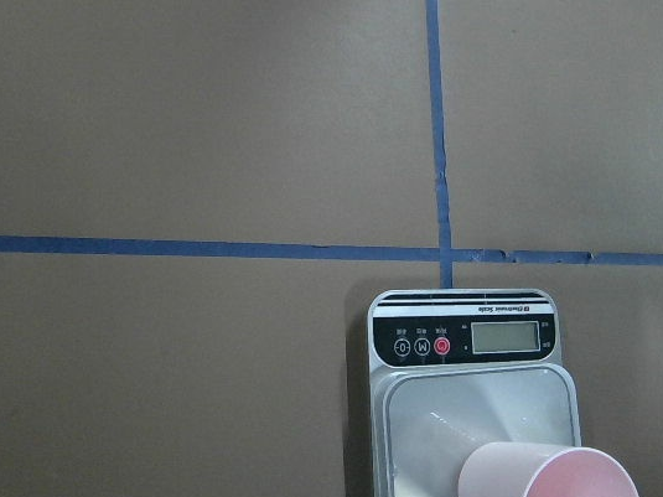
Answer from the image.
What's the 3D distance the point at 65,454 to the point at 641,105? about 51.8 cm
What's the 3D distance the point at 291,331 to the point at 329,108? about 16.3 cm
What's the 3D distance the point at 653,392 to the point at 299,327? about 29.6 cm
the point at 596,135 or the point at 291,331 nearer to camera the point at 291,331
In this photo, does the point at 653,392 lie less than 20 cm from the point the shot was taken from? no
In this picture, how far from the camera is the point at 65,454? about 34.1 cm
